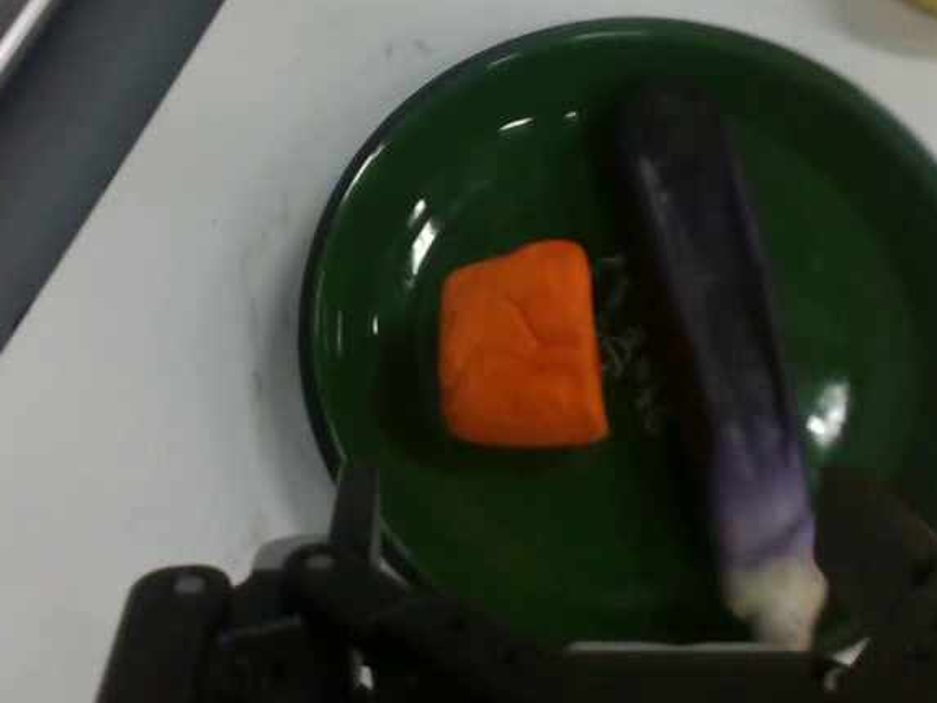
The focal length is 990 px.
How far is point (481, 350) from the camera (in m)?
0.289
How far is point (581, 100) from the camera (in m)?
0.348
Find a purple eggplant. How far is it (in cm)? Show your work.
Position in the image: (695, 224)
Edges: (671, 377), (782, 355)
Size in the image = sqrt((782 - 671)^2 + (377 - 355)^2) = 113 px
Physical size ≈ 3.2 cm
Distance = focal length * physical size / size in the image = 990 * 3.2 / 113 = 28.0 cm
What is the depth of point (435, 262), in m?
0.340
